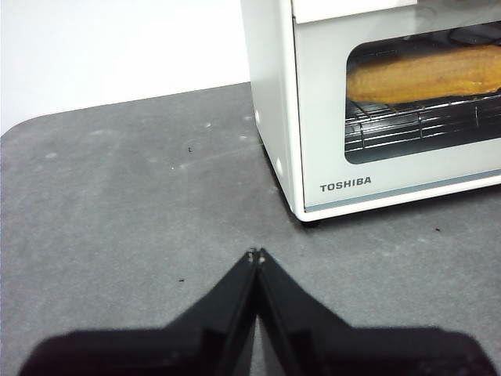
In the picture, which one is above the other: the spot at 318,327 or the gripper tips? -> The gripper tips appear above the spot at 318,327 in the picture.
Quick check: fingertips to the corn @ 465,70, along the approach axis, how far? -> That'd be 0.163 meters.
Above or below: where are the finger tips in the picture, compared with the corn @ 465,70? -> In the picture, the finger tips are below the corn @ 465,70.
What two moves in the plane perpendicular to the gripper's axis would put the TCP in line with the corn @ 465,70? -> Go 0.148 meters right and 0.060 meters up.
